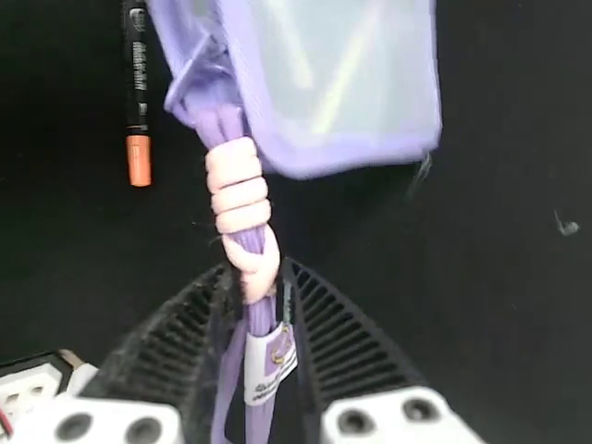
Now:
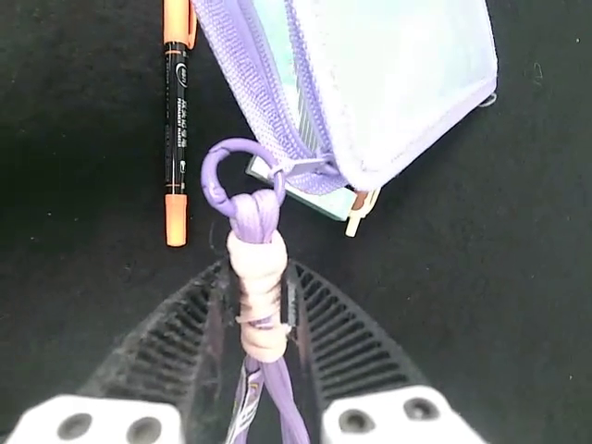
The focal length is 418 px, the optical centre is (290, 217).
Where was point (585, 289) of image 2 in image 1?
[523, 222]
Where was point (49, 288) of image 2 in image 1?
[17, 231]
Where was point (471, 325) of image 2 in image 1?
[422, 256]
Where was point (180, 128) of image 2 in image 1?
[139, 71]
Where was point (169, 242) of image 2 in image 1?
[133, 183]
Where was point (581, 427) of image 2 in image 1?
[526, 347]
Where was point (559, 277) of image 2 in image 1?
[499, 211]
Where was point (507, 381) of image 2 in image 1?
[456, 306]
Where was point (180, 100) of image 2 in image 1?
[137, 44]
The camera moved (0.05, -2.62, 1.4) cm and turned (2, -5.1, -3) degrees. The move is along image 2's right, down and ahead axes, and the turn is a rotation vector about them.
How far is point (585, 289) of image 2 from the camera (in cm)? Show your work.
Match in image 1: (523, 222)
Lens distortion: small
Without the rotation = (523, 222) rotated by (-2, 5.1, 3) degrees = (574, 251)
Shift in y = 251 - 289 = -38 px
Pixels from centre = 251 - 217 = 34 px
Depth = (focal length * move down - pixels from centre * move ahead) / shift = (418 * (-2.62) - 34 * 1.4) / (-38) = (-1095.16 - 47.6) / (-38) = -1142.76 / (-38) = 30.1 cm
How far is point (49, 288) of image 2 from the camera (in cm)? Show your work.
Match in image 1: (17, 231)
Lens distortion: small
Without the rotation = (17, 231) rotated by (-2, 5.1, 3) degrees = (66, 232)
Shift in y = 232 - 288 = -56 px
Pixels from centre = 232 - 217 = 15 px
Depth = (focal length * move down - pixels from centre * move ahead) / shift = (418 * (-2.62) - 15 * 1.4) / (-56) = (-1095.16 - 21) / (-56) = -1116.16 / (-56) = 19.9 cm
